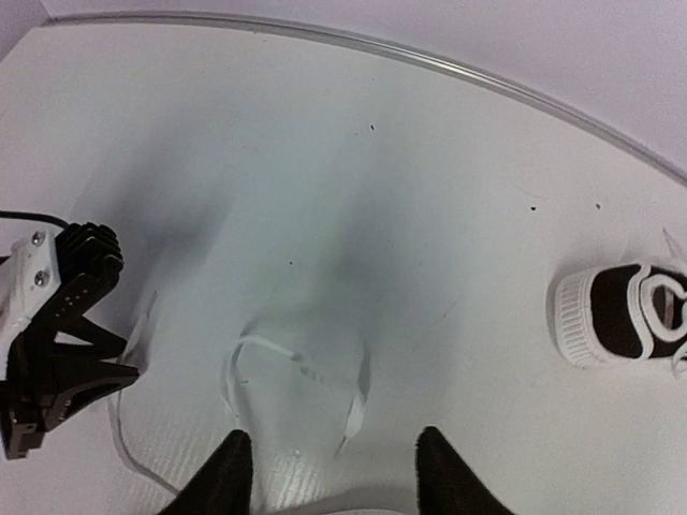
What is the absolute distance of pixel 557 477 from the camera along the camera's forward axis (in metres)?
0.21

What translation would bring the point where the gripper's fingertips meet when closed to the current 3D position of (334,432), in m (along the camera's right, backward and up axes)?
(-0.003, -0.131, -0.063)

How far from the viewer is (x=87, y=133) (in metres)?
0.31

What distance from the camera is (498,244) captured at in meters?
0.27

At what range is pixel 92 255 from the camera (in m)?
0.14

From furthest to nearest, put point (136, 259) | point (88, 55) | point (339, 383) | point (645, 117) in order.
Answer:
point (88, 55)
point (645, 117)
point (136, 259)
point (339, 383)

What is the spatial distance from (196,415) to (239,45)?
1.177 ft

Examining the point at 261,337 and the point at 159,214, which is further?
the point at 159,214

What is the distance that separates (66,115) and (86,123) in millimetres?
45

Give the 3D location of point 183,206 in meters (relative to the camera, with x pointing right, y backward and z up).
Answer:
(-0.123, -0.279, 0.042)

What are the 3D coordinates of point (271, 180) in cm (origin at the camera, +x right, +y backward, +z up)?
(-5.1, -28.7, 6.2)

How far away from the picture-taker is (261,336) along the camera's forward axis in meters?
0.25

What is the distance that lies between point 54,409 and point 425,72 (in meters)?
0.41

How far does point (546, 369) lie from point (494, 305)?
6.6cm

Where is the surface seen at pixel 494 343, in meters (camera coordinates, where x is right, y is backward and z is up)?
(0.114, -0.245, -0.061)

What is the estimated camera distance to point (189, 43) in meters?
0.35

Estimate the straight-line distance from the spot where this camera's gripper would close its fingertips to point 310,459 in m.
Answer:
0.15

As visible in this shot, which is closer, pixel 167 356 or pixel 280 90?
pixel 167 356

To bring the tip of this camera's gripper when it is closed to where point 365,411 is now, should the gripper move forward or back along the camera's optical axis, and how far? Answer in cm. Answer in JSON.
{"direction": "forward", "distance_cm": 13.6}

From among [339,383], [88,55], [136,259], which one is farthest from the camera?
[88,55]

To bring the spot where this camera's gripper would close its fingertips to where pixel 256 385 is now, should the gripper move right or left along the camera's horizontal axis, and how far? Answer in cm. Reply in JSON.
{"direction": "left", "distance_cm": 5.6}

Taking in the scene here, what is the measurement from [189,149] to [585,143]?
1.269 ft

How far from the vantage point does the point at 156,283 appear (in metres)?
0.26

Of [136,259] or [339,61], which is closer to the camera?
[136,259]

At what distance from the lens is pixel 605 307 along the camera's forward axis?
0.20 m

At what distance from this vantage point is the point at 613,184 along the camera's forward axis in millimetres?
294

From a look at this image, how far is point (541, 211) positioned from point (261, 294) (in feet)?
0.78
